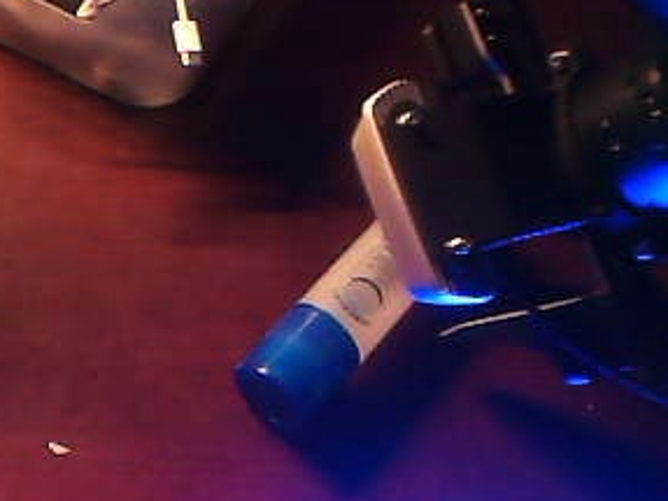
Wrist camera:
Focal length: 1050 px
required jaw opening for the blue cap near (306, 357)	3.5 centimetres
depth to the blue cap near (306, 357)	43.3 centimetres
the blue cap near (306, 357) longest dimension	5.0 centimetres
